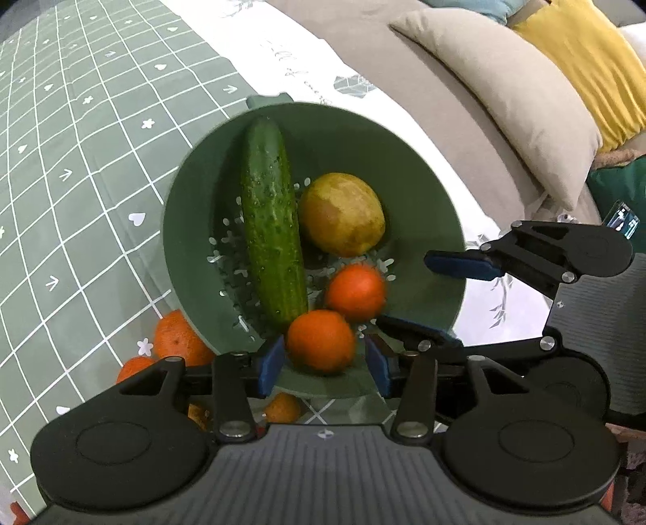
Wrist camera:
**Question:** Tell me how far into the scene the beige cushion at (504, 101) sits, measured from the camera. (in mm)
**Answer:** It's about 345 mm away.

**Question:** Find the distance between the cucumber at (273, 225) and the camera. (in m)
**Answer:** The depth is 0.183 m.

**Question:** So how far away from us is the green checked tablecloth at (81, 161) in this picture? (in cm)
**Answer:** Estimated at 20.5 cm.

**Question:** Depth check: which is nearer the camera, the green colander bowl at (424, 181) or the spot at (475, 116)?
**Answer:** Closer: the green colander bowl at (424, 181)

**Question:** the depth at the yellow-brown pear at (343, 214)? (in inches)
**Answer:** 7.9 in or so.

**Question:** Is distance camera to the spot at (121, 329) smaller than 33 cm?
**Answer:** Yes

